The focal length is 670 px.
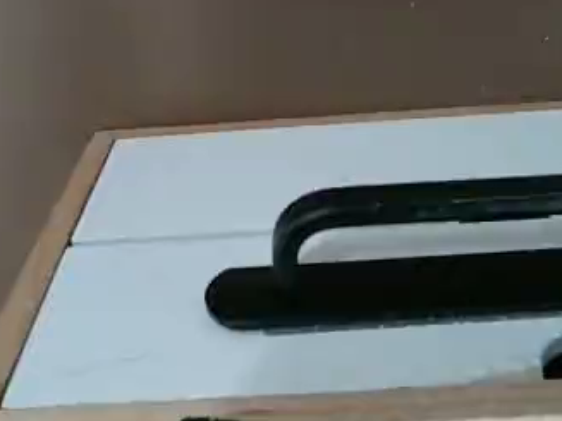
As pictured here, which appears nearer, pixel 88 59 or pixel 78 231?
pixel 78 231

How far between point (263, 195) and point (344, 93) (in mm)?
95

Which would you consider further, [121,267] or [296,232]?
[121,267]

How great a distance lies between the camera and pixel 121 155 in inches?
12.01

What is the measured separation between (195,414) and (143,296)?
5.6cm

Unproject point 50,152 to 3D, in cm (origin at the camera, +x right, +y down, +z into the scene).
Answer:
(-11.9, -3.0, 33.9)

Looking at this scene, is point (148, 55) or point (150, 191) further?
point (148, 55)

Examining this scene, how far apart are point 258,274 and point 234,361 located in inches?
1.26

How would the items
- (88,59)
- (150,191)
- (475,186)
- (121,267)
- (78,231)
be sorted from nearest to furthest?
(475,186)
(121,267)
(78,231)
(150,191)
(88,59)

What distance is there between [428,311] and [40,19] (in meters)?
0.228

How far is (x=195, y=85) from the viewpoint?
32.8cm

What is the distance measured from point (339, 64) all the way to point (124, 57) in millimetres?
103

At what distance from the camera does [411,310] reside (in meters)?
0.190

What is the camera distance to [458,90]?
0.335 metres

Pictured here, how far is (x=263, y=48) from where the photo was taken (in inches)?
12.62

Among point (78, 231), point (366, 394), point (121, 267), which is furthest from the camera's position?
point (78, 231)

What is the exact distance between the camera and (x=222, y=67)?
12.76 inches

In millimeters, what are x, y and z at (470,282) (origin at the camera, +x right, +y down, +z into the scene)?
(55, 21, 196)

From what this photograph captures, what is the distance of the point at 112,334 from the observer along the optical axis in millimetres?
192

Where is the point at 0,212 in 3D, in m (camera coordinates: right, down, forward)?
(-0.152, 0.001, 0.354)

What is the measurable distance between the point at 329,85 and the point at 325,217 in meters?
0.156

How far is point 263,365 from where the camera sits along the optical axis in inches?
7.07

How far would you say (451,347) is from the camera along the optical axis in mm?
181
